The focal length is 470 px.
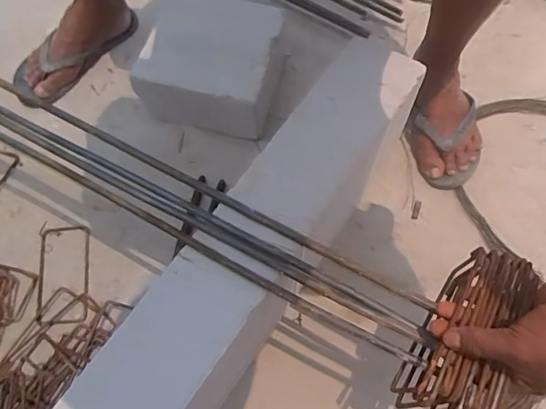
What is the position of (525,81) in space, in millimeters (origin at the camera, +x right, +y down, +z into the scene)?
(470, -227, 886)

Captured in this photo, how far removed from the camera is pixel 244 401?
0.631 m

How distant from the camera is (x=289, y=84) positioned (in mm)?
860

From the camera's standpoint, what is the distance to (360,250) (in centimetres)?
71.3

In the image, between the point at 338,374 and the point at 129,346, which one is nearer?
the point at 129,346

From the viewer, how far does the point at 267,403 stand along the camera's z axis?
631mm

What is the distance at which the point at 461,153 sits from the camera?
2.506 ft

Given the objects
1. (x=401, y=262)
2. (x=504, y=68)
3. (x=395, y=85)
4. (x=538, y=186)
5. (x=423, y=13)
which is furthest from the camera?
(x=423, y=13)

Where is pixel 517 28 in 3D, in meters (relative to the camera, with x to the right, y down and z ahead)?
(0.476, -0.342, 0.932)

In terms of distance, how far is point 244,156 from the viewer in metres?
0.816

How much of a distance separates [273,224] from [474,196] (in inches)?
16.36

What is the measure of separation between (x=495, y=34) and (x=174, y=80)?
62.4 cm

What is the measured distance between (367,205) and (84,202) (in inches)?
18.21

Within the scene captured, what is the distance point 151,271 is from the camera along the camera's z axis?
2.366 feet

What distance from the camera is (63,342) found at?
663mm

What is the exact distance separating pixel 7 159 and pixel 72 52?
22.3cm

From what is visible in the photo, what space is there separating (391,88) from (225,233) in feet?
0.908

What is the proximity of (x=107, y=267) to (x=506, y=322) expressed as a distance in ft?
1.815

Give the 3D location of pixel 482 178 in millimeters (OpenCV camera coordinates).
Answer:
(347, -42, 781)

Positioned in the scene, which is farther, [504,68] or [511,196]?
[504,68]

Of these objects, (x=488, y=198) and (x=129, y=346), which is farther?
(x=488, y=198)

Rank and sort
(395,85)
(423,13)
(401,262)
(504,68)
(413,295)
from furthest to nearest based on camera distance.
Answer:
(423,13)
(504,68)
(401,262)
(395,85)
(413,295)

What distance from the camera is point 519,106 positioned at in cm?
86.0
